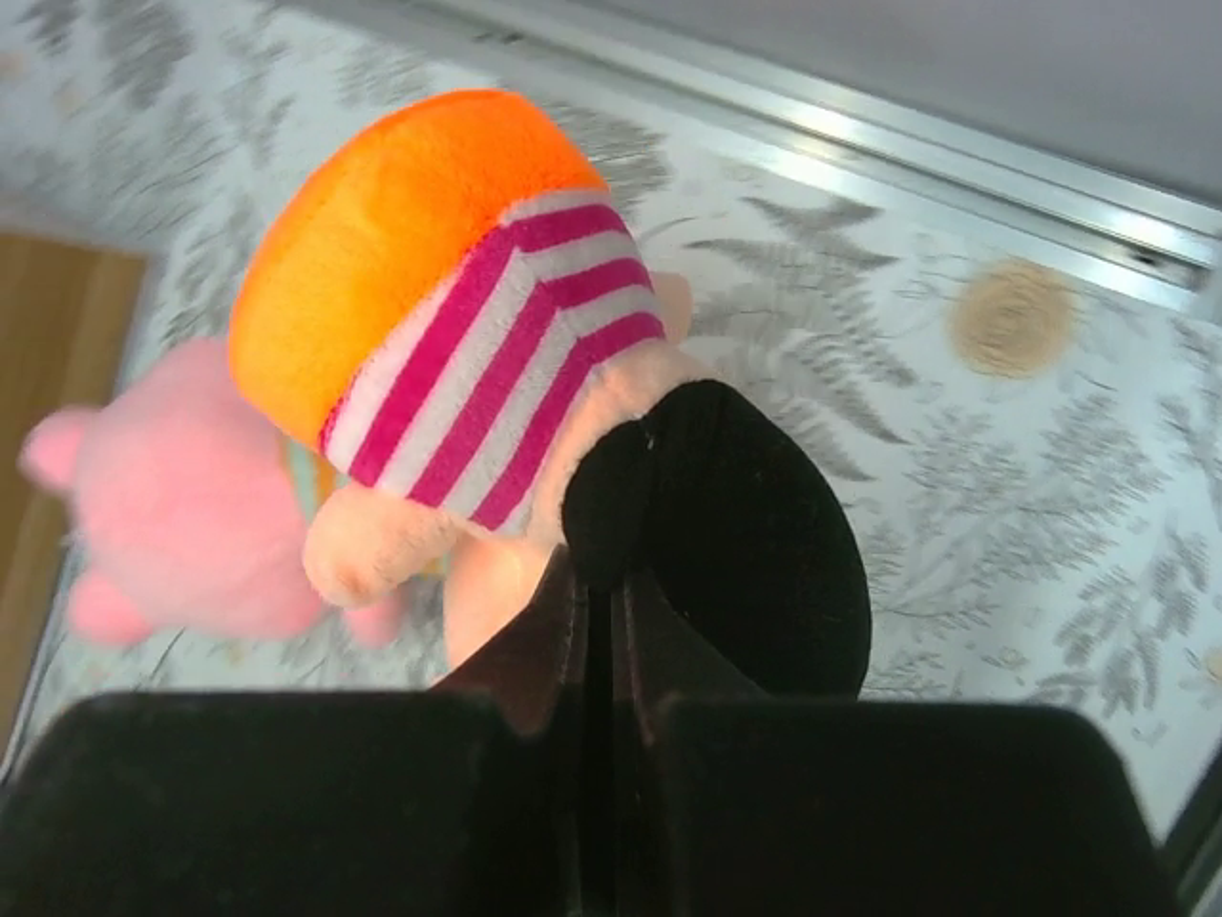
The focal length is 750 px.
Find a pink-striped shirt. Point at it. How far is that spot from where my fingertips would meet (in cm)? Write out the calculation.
Where the fingertips would meet: at (604, 563), depth ~ 14.9 cm
Pink-striped shirt: at (447, 421), depth ~ 13.1 cm
Forward = object depth - fingertip depth = 13.1 - 14.9 = -1.8 cm
Right of the fingertips ~ -2.7 cm
Down from the fingertips ~ -2.7 cm
Straight-line distance = sqrt(forward**2 + right**2 + down**2) = sqrt((-1.8)**2 + (-2.7)**2 + (-2.7)**2) = 4.2 cm
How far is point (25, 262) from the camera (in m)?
0.360
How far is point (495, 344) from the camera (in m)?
0.129
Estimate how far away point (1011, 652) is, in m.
0.272
